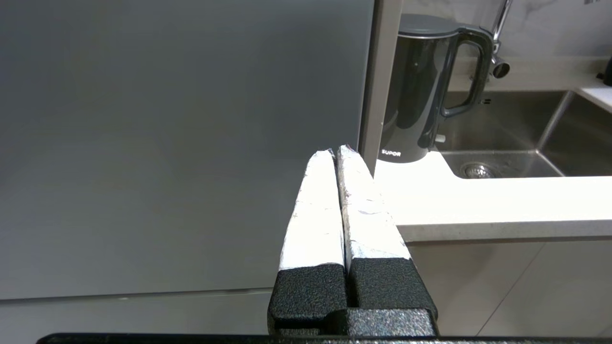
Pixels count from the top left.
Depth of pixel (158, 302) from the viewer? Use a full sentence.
The estimated depth of pixel (158, 302) from the camera is 43.9 centimetres.
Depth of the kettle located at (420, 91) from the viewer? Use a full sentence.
The estimated depth of the kettle located at (420, 91) from the camera is 46.6 centimetres.
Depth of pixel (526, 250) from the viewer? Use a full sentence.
The estimated depth of pixel (526, 250) from the camera is 52.3 centimetres.
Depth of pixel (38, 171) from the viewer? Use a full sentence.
The estimated depth of pixel (38, 171) from the camera is 29.7 centimetres.
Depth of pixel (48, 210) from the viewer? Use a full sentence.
The estimated depth of pixel (48, 210) from the camera is 32.7 centimetres.
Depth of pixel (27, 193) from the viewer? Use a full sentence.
The estimated depth of pixel (27, 193) from the camera is 31.2 centimetres.
